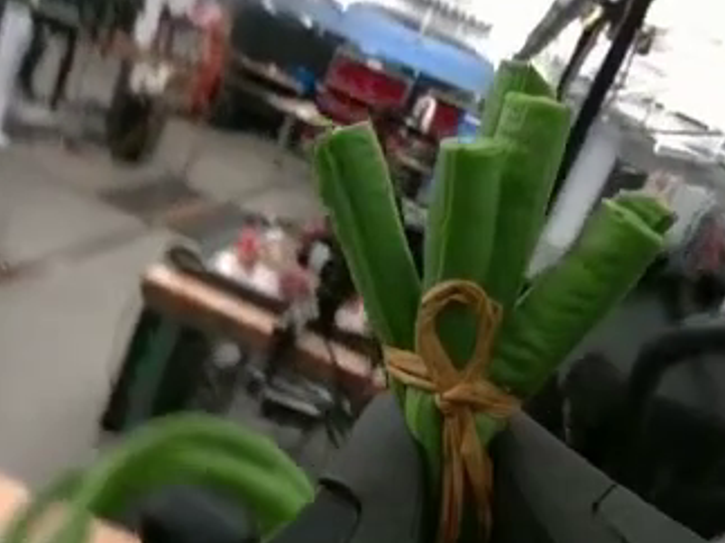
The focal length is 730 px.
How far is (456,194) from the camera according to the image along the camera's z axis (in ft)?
0.300

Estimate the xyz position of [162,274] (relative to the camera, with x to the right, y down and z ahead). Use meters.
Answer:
(-0.469, 0.009, 1.735)

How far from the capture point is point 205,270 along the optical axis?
6.031ft

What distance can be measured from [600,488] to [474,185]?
1.54 inches

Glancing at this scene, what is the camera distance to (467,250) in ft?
0.301

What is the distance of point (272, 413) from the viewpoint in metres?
2.637

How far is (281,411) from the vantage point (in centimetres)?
261.3

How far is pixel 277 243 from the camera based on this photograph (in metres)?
2.198

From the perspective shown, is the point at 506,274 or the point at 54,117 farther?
the point at 54,117

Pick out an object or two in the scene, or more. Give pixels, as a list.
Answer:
- tan cord [450, 351]

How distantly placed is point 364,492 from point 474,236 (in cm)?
3.6

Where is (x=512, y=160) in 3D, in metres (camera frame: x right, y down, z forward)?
(0.019, -0.014, 0.093)

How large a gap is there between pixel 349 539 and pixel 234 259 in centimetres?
193.6

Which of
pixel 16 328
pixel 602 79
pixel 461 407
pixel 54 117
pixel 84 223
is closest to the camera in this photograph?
pixel 461 407

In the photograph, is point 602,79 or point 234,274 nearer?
point 602,79

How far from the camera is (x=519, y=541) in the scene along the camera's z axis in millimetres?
69

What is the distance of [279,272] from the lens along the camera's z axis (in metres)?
1.992
